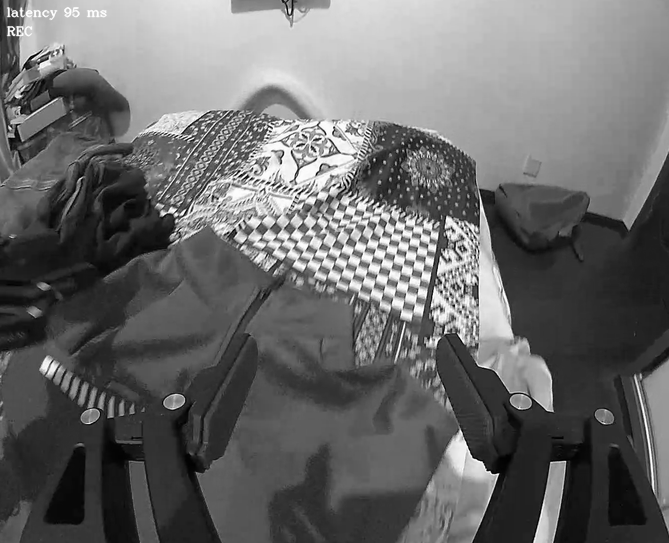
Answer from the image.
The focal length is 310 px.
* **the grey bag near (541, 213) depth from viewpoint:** 1096 mm
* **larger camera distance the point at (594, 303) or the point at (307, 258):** the point at (594, 303)
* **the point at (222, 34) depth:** 991 mm
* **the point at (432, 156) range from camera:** 571 mm
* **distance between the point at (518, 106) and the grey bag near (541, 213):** 501 mm
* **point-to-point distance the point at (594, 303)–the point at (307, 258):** 1354 mm
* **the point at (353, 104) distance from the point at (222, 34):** 687 mm
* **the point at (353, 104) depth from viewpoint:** 1213 mm
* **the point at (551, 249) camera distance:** 1224 mm
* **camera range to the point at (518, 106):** 1067 mm
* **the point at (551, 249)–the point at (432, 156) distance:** 1076 mm
